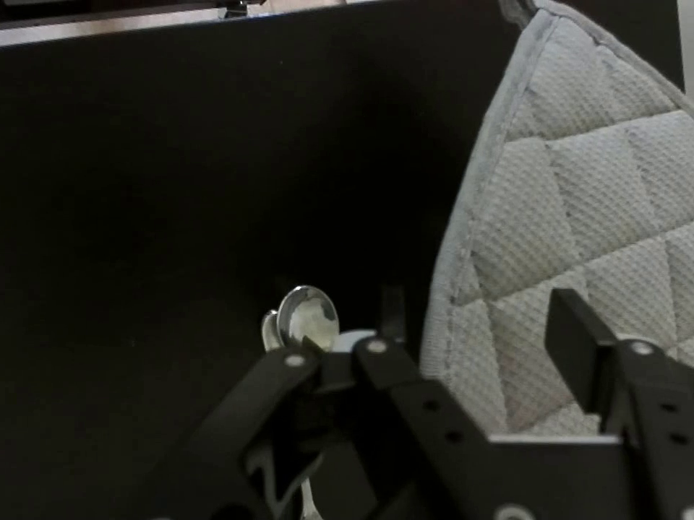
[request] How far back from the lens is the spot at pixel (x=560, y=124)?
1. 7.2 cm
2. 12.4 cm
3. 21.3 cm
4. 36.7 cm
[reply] 3.
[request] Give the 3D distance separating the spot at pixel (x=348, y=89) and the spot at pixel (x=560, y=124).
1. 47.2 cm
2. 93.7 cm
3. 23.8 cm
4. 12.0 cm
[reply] 4.
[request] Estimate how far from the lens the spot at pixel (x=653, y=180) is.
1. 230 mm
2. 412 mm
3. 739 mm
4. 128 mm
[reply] 1.
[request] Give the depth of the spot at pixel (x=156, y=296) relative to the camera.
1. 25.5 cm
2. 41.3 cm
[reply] 1.
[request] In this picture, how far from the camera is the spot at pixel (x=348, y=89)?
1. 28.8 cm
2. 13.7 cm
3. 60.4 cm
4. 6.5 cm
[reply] 1.
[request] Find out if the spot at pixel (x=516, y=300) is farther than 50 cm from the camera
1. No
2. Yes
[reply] 1.
